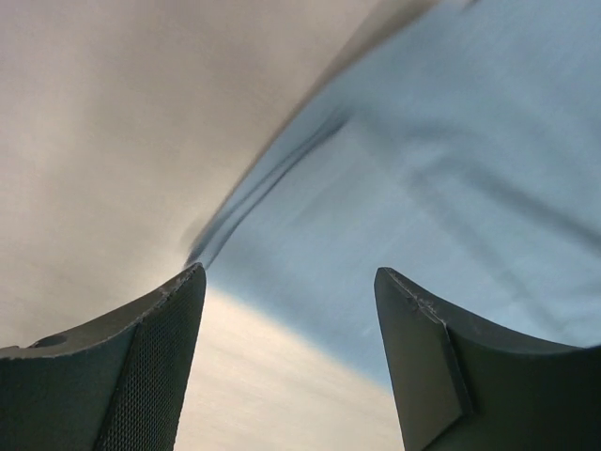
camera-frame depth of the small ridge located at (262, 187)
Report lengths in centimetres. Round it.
20 cm or so.
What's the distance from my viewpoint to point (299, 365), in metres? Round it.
It's about 0.26 m away.
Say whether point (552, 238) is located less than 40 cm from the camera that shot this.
yes
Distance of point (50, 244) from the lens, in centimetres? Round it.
20 cm from the camera.
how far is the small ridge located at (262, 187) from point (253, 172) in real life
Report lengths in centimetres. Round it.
Close to 1 cm.
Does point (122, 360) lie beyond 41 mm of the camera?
yes
